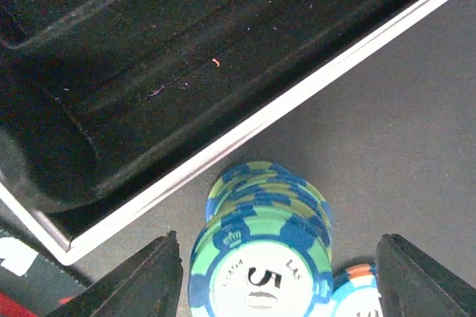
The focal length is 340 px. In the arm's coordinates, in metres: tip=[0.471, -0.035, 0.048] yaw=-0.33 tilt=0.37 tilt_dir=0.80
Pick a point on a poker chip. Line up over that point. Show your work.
Poker chip: pixel (355, 314)
Where the gripper would land: (279, 252)
Error right in the image ≈ 0.037 m
Error up in the image ≈ -0.044 m
Image right, in the arm's axes = (cos(yaw), sin(yaw)) = (cos(-0.33), sin(-0.33)) = (0.946, -0.324)
Image up, in the arm's axes = (-sin(yaw), cos(yaw)) = (0.324, 0.946)
Move = error right · image right + error up · image up = 0.037 · (0.946, -0.324) + (-0.044) · (0.324, 0.946) = (0.021, -0.054) m
New position = tip + move = (0.471, -0.035) + (0.021, -0.054) = (0.492, -0.089) m
Distance to move = √(0.021² + (-0.054)²) = 0.058 m
Lined up before moving (within 0.02 m)? 0.058 ≥ 0.02, so no
